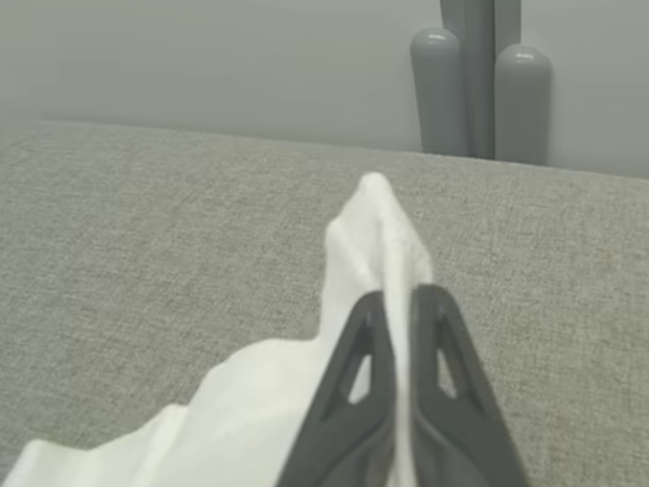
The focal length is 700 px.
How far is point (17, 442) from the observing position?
0.566 feet

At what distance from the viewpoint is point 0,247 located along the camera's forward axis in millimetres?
233

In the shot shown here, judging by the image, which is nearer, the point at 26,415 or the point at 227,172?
the point at 26,415

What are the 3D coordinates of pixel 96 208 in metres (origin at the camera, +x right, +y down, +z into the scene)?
(-0.077, -0.012, 0.243)

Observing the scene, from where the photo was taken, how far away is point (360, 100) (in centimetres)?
58.2

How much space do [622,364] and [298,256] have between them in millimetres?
95

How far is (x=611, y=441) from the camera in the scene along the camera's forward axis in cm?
14.6

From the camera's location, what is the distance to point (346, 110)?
23.44 inches

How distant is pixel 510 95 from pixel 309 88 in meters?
0.18

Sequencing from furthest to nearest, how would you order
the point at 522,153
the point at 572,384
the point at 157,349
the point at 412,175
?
the point at 522,153
the point at 412,175
the point at 157,349
the point at 572,384

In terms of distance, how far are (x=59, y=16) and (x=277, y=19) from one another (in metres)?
0.22

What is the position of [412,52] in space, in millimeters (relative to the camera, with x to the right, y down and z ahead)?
(66, -145, 523)

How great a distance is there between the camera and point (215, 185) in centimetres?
24.5

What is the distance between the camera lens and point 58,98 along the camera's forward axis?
0.74 metres

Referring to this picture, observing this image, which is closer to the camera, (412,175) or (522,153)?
(412,175)

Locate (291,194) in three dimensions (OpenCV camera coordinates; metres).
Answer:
(-0.011, -0.017, 0.234)

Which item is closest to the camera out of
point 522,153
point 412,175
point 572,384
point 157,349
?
point 572,384

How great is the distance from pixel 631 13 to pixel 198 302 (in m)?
0.36

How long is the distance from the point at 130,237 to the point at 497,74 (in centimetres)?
34.3

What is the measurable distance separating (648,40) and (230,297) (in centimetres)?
35.8

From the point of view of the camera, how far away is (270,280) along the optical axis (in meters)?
0.20

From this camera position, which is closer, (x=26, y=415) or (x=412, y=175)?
(x=26, y=415)

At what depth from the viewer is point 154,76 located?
0.66 m
